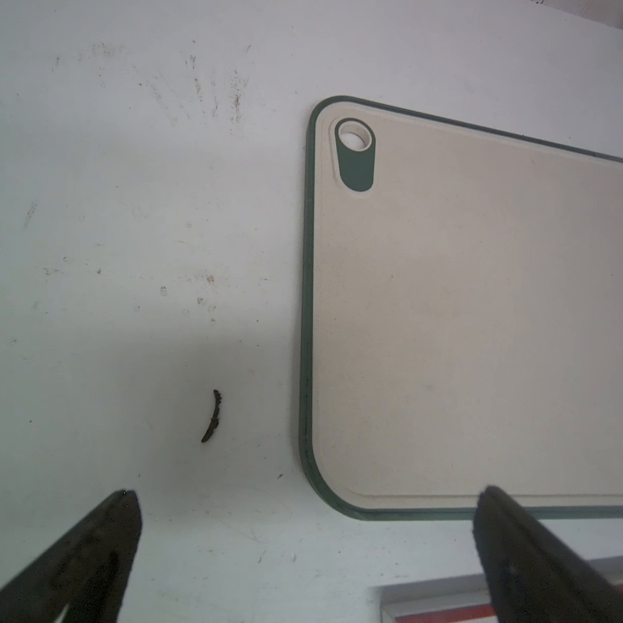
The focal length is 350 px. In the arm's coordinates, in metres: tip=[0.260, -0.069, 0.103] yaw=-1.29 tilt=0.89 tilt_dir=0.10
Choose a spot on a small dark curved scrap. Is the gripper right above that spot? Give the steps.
Small dark curved scrap: pixel (215, 418)
Going straight down, the gripper lands at: (270, 486)
Offset right in the image ≈ -0.031 m
Offset up in the image ≈ 0.031 m
Image right, in the arm's axes = (cos(yaw), sin(yaw)) = (cos(-1.29), sin(-1.29)) = (0.277, -0.961)
Image up, in the arm's axes = (-sin(yaw), cos(yaw)) = (0.961, 0.277)
Move = offset right × image right + offset up × image up = -0.031 × (0.277, -0.961) + 0.031 × (0.961, 0.277) = (0.021, 0.038) m
Goal = tip + move = (0.260, -0.069) + (0.021, 0.038) = (0.281, -0.031) m
Distance to move = √(0.021² + 0.038²) = 0.043 m
Lined up (within 0.02 m)? 0.043 ≥ 0.02, so no
